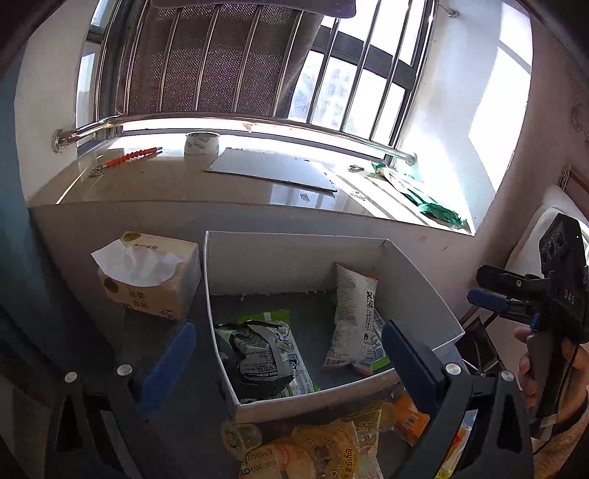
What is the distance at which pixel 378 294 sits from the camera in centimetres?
37.8

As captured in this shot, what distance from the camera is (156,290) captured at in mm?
239

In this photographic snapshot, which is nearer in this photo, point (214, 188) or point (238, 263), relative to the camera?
point (238, 263)

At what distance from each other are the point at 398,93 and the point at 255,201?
84.6 centimetres

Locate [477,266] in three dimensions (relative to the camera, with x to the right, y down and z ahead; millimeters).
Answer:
(769, 48, 695)

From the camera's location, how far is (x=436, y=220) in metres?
0.53

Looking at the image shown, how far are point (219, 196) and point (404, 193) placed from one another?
1.788ft

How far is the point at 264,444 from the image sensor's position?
183mm

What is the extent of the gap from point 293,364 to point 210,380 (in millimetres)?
105

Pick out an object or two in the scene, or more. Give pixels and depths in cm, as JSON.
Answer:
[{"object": "tissue pack", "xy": [147, 280], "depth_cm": 22.3}, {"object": "tape roll", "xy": [201, 144], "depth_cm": 49.0}, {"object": "windowsill", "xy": [166, 184], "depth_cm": 34.6}, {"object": "grey board", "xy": [272, 173], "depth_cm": 46.4}]

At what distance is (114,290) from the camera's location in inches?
9.37

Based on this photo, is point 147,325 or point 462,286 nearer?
point 147,325

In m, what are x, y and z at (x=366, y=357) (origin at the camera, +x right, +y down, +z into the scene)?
(0.110, 0.147, 0.289)

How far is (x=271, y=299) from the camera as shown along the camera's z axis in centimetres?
35.4

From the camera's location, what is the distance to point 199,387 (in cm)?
22.1

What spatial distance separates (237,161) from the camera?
0.49 m

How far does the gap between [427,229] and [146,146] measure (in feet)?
2.62

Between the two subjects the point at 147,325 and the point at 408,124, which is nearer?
the point at 147,325
